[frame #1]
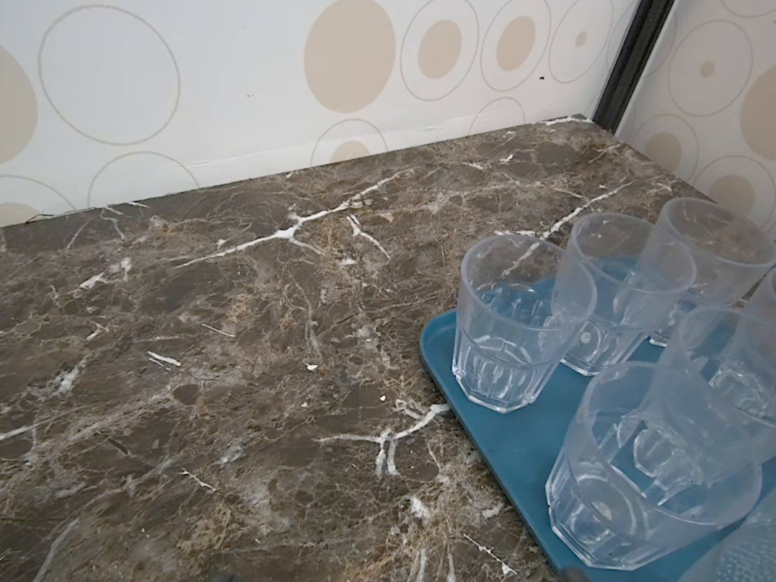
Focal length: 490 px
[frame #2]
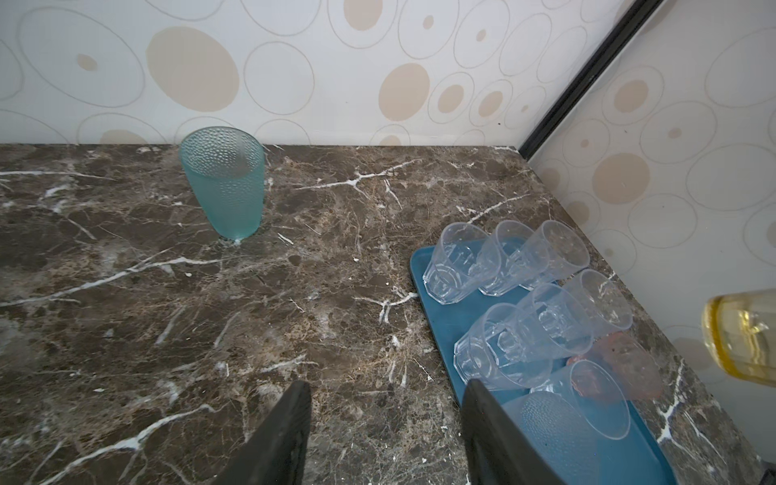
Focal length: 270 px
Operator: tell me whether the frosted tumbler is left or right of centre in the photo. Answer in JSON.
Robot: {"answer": "left"}
